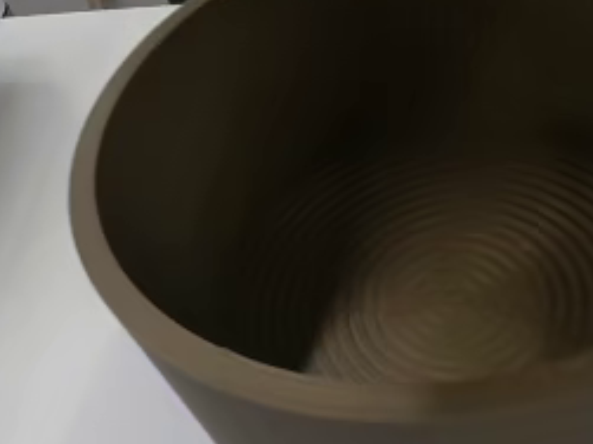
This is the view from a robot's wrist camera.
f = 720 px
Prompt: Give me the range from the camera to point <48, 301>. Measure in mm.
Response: 450

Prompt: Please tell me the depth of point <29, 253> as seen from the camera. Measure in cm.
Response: 48

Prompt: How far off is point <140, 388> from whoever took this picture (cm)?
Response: 39

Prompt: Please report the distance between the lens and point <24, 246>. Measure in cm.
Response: 49

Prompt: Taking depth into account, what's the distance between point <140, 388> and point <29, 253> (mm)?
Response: 148

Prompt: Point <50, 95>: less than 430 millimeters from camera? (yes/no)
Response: No

